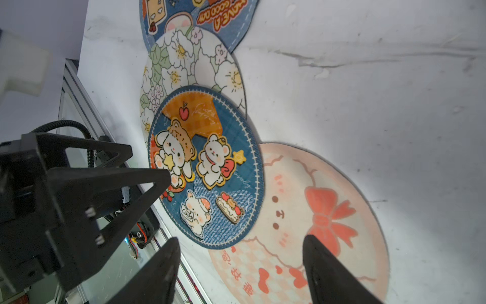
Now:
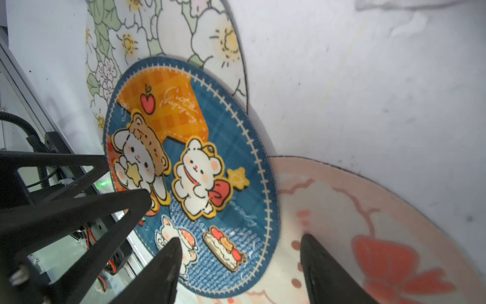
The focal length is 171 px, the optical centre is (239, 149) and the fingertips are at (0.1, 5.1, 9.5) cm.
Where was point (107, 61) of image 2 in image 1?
[157, 86]
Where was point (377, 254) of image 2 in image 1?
[317, 197]
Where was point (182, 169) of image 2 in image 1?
[204, 154]
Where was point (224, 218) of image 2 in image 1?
[230, 184]
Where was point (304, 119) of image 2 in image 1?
[276, 121]
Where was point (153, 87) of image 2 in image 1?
[188, 103]
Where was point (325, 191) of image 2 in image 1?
[289, 161]
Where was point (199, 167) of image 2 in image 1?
[215, 152]
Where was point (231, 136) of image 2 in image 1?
[236, 131]
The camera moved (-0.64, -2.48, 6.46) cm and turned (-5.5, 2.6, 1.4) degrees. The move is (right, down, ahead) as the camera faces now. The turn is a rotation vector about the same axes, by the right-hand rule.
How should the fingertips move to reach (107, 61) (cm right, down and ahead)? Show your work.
Match in image 1: (157, 86)
Lens distortion: small
Without the rotation = (157, 86) rotated by (5.5, -2.6, -1.4) degrees = (142, 67)
Disparity in x = 142 - 107 = 35 px
Pixels from centre = 142 - 239 = -97 px
Depth = (focal length * move right - pixels from centre * move ahead) / disparity = (171 * (-0.64) - (-97) * 6.46) / 35 = (-109.44 - (-626.62)) / 35 = 517.18 / 35 = 14.8 cm
Right of the camera: about -11.6 cm
Down from the camera: about -7.2 cm
From the fingertips = (right, down, depth) - fingertips = (-11.6, -7.2, 14.8) - (0.1, 5.1, 9.5) = (-11.7, -12.3, 5.3) cm
Between the fingers? no
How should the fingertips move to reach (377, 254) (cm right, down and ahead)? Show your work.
Match in image 1: (317, 197)
Lens distortion: small
Without the rotation = (317, 197) rotated by (5.5, -2.6, -1.4) degrees = (307, 177)
Disparity in y = 177 - 254 = -77 px
Pixels from centre = 177 - 149 = 28 px
Depth = (focal length * move down - pixels from centre * move ahead) / disparity = (171 * (-2.48) - 28 * 6.46) / (-77) = (-424.08 - 180.88) / (-77) = -604.96 / (-77) = 7.9 cm
Right of the camera: about 6.4 cm
Down from the camera: about 4.5 cm
From the fingertips = (right, down, depth) - fingertips = (6.4, 4.5, 7.9) - (0.1, 5.1, 9.5) = (6.3, -0.6, -1.6) cm
Between the fingers? no
